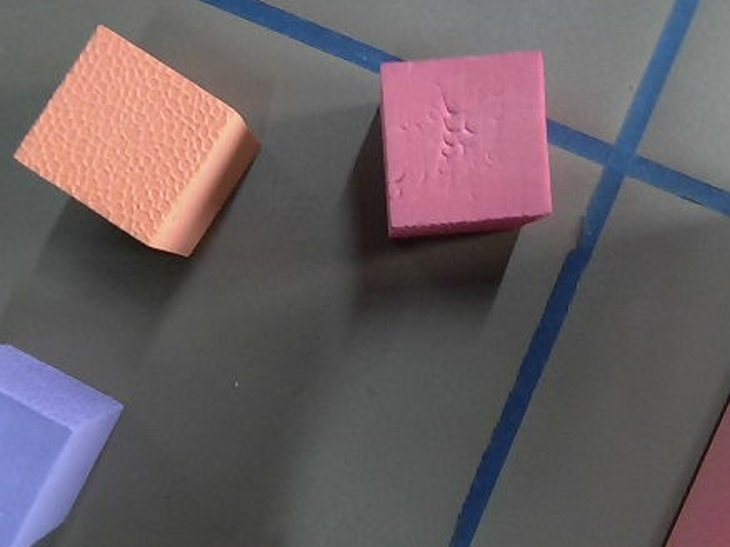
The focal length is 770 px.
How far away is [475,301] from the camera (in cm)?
34.0

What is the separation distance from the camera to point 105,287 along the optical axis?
1.128ft

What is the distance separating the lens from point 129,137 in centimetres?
28.6

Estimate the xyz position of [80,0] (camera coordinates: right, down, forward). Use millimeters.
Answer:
(-126, -121, 347)

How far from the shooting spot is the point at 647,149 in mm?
340

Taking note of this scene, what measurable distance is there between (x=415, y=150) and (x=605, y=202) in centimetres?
10.4

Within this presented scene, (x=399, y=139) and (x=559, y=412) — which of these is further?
(x=559, y=412)

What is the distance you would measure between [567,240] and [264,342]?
0.465ft

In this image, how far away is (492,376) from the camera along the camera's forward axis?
33.9 centimetres

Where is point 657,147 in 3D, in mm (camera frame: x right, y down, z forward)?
(129, -55, 340)

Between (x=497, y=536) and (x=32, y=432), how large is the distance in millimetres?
198

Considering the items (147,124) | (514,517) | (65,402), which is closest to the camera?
(147,124)

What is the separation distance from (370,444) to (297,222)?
104 millimetres

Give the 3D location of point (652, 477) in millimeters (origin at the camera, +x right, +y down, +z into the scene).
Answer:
(127, 90, 337)

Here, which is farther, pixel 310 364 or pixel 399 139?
pixel 310 364

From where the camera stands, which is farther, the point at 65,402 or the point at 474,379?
the point at 474,379

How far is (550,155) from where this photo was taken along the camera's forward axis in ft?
1.120

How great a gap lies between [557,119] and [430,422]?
145 millimetres

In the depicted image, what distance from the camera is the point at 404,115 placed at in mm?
286

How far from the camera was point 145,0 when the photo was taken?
347 mm

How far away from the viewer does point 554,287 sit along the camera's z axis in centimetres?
34.0

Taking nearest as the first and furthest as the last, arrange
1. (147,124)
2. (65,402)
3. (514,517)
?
1. (147,124)
2. (65,402)
3. (514,517)

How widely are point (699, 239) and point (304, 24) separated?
7.81 inches
